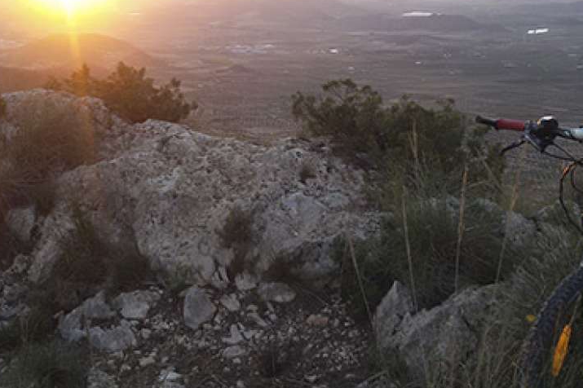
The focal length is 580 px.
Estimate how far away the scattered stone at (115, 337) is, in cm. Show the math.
Edge pixels: (89, 342), (134, 334)
Physical size ≈ 32.4 cm
Size in pixels = √((134 - 89)² + (342 - 334)²) = 46 px
Distance from the camera = focal length · physical size / size in pixels = 580 · 32.4 / 46 = 408.5 cm
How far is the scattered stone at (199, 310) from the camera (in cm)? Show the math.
Edge pixels: (194, 286), (194, 329)
Physical size ≈ 32.4 cm
Size in pixels = 329 - 286 = 43 px
Distance from the camera = focal length · physical size / size in pixels = 580 · 32.4 / 43 = 437.0 cm
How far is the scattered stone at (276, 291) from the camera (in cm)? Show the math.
Edge pixels: (257, 290), (295, 295)
Physical size ≈ 29.7 cm
Size in pixels = √((295 - 257)² + (295 - 290)²) = 38 px
Distance from the camera = focal length · physical size / size in pixels = 580 · 29.7 / 38 = 453.3 cm
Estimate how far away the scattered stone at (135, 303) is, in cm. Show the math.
Edge pixels: (115, 298), (160, 298)
Physical size ≈ 34.4 cm
Size in pixels = 160 - 115 = 45 px
Distance from the camera = focal length · physical size / size in pixels = 580 · 34.4 / 45 = 443.4 cm
